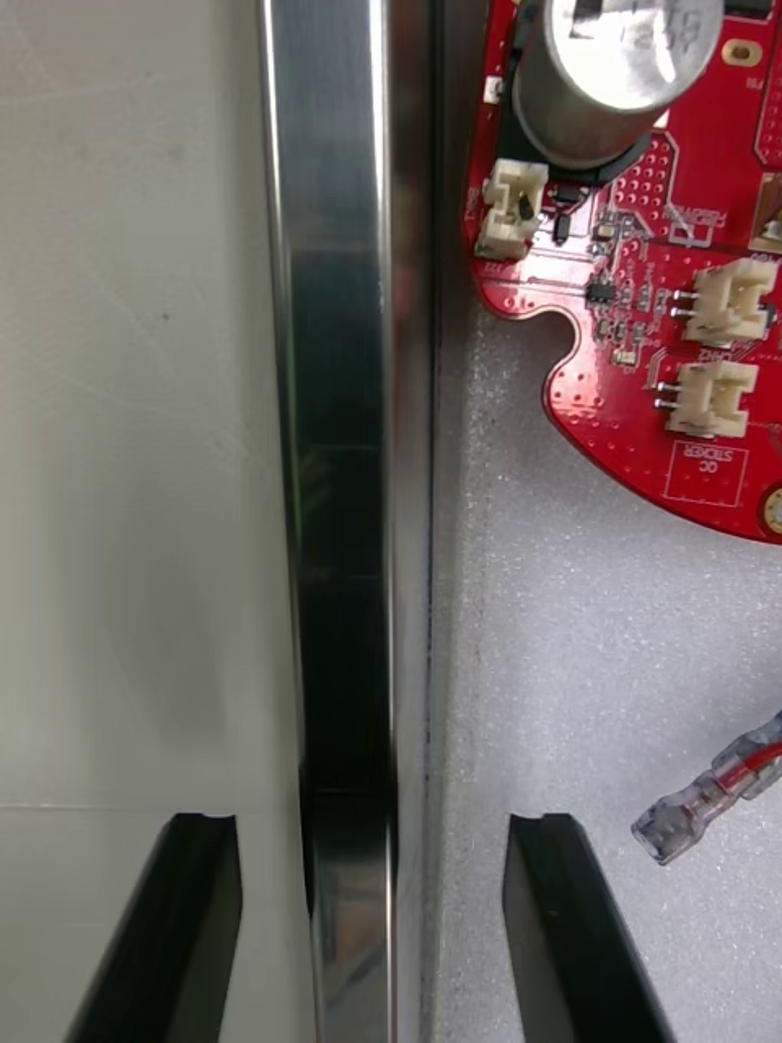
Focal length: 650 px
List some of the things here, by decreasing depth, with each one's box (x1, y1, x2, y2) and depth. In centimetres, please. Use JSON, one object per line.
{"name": "clear plastic wire connector", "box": [632, 711, 782, 865], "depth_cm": 10.0}
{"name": "red circuit board", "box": [463, 0, 782, 543], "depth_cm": 7.3}

